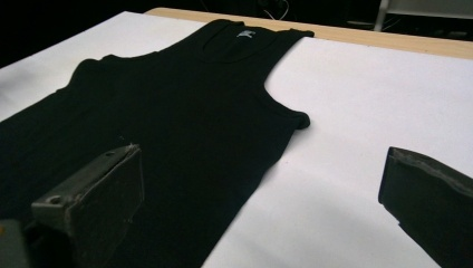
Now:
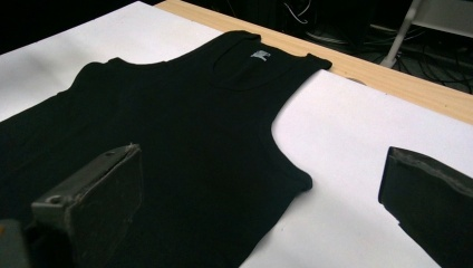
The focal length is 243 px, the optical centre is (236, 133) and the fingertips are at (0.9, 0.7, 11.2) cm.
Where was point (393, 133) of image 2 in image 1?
[380, 74]
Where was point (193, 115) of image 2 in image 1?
[188, 87]
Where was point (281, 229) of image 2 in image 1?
[286, 162]
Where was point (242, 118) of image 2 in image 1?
[236, 82]
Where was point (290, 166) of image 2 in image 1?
[286, 110]
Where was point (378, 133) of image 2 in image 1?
[366, 76]
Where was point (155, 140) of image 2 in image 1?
[154, 111]
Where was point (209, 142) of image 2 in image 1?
[206, 104]
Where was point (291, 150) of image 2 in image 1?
[285, 98]
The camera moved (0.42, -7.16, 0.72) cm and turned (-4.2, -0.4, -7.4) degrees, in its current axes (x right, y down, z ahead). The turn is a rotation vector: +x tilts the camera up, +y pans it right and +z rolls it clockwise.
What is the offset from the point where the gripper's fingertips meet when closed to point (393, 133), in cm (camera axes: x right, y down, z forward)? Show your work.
Same point in image 1: (380, 74)
Lens distortion: small
Without the rotation = (380, 74) rotated by (4.2, 0.4, 7.4) degrees = (393, 74)
Shift in y = 74 - 133 = -59 px
Pixels from centre = 74 - 133 = -59 px
Depth = (focal length * move down - pixels from centre * move ahead) / shift = (243 * (-7.16) - (-59) * 0.72) / (-59) = (-1739.88 - (-42.48)) / (-59) = -1697.4 / (-59) = 28.8 cm
Right of the camera ~ 18.8 cm
Down from the camera ~ -0.1 cm
From the fingertips = (right, down, depth) - fingertips = (18.8, -0.1, 28.8) - (0.9, 0.7, 11.2) = (17.9, -0.8, 17.6) cm
Would closing now pinch that exact spot? no
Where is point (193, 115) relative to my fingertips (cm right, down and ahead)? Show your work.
Same point in image 1: (188, 87)
Lens distortion: small
Without the rotation = (188, 87) rotated by (4.2, 0.4, 7.4) degrees = (197, 63)
Shift in y = 63 - 115 = -52 px
Pixels from centre = 63 - 133 = -70 px
Depth = (focal length * move down - pixels from centre * move ahead) / shift = (243 * (-7.16) - (-70) * 0.72) / (-52) = (-1739.88 - (-50.4)) / (-52) = -1689.48 / (-52) = 32.5 cm
Right of the camera = (x - centre x) * depth / focal length = (193 - 236) * 32.5 / 243 = -5.8 cm
Down from the camera = (y - centre y) * depth / focal length = (115 - 133) * 32.5 / 243 = -2.4 cm
From the fingertips = (right, down, depth) - fingertips = (-5.8, -2.4, 32.5) - (0.9, 0.7, 11.2) = (-6.7, -3.1, 21.3) cm
Would closing now pinch that exact spot? no
